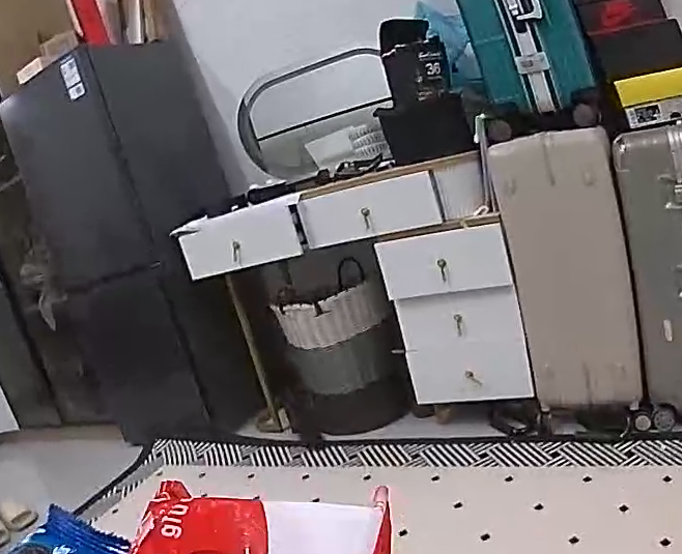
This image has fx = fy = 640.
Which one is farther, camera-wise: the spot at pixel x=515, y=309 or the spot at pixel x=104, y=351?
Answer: It's the spot at pixel x=104, y=351.
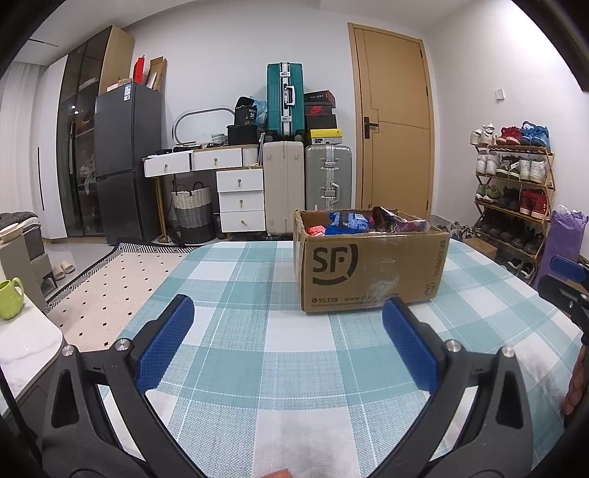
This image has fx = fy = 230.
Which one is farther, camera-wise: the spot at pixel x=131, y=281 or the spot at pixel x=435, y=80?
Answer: It's the spot at pixel x=435, y=80.
